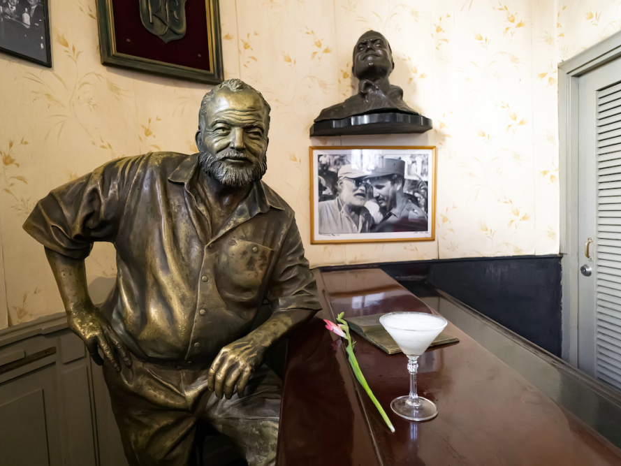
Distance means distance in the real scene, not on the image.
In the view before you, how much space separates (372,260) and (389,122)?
3.09ft

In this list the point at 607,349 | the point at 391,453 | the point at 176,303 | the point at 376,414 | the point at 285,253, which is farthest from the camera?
the point at 607,349

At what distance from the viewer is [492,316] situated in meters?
2.56

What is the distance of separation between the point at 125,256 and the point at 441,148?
2107mm

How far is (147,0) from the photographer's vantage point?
5.99 feet

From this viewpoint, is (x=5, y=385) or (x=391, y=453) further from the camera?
(x=5, y=385)

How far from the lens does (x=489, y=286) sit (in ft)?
8.31

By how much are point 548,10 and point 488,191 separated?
128cm

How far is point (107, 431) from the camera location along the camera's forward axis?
1.72 meters

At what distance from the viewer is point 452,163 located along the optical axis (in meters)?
2.47

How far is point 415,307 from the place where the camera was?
1491 mm

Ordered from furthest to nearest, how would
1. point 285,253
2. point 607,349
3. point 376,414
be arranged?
point 607,349 → point 285,253 → point 376,414

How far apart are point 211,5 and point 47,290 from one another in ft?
5.78

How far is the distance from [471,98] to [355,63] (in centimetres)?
89

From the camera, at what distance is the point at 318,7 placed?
2.27 m

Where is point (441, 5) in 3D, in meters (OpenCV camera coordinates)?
(0.88, -1.53, 2.39)

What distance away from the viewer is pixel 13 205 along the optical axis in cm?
143

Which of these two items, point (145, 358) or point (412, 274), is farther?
point (412, 274)

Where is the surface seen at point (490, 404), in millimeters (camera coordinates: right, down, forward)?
(399, 383, 797)

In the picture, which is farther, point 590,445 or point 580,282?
point 580,282

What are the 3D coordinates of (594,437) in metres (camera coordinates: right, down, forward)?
(0.54, 0.39, 0.69)

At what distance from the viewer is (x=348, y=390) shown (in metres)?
0.88

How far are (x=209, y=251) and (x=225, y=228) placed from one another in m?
0.09
